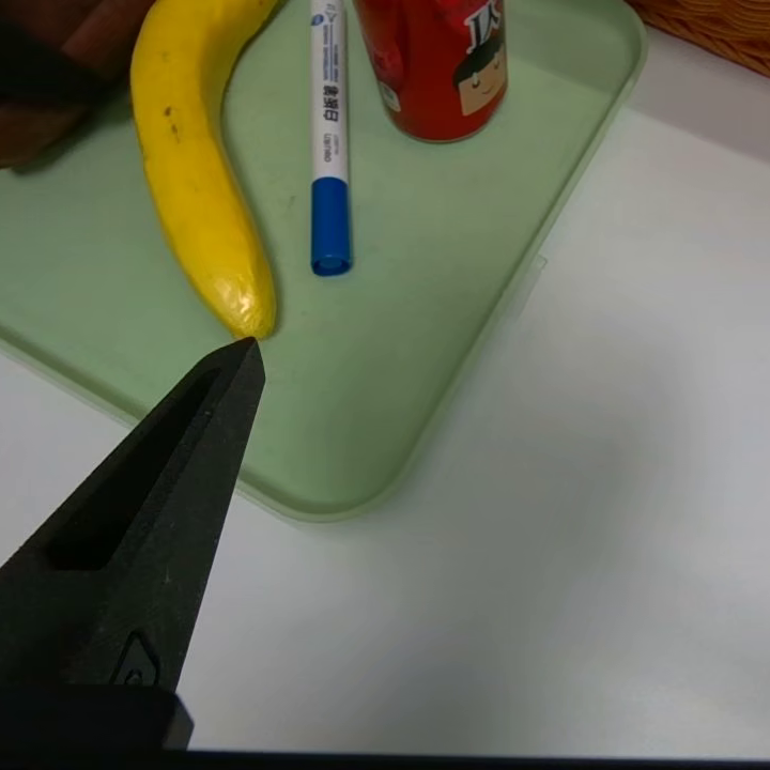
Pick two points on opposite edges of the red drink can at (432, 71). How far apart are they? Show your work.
True span ≈ 5.3 cm
Edges: (374, 71), (506, 71)
Span in pixels = 506 − 374 = 132 px
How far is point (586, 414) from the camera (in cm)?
26.6
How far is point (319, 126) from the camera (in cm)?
29.4
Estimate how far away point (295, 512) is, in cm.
25.3
